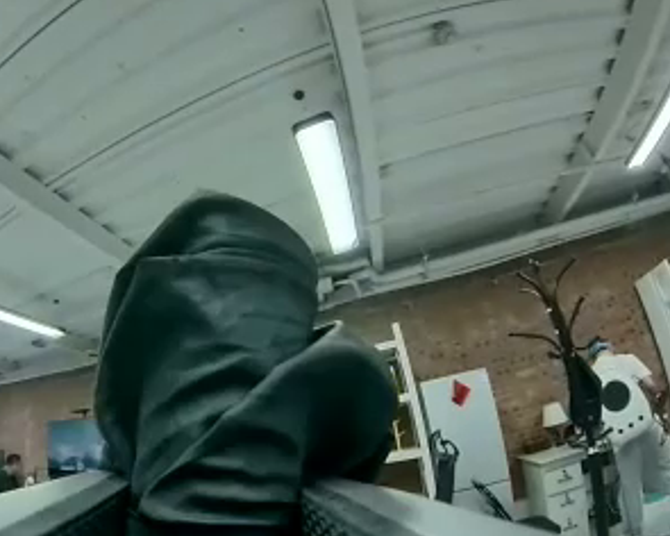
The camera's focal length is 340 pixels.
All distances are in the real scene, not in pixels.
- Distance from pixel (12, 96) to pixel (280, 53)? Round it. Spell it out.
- one hundred twenty-six centimetres
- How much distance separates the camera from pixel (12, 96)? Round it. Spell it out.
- one hundred one centimetres
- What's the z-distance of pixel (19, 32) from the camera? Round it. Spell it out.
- eighty-four centimetres
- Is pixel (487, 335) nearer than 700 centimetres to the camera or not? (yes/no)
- yes
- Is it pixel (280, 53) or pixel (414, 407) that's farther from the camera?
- pixel (414, 407)
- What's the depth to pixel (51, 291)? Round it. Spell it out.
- two hundred thirty-two centimetres
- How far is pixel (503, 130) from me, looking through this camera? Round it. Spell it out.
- two hundred thirty centimetres
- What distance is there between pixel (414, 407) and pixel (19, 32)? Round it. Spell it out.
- two hundred ninety-eight centimetres
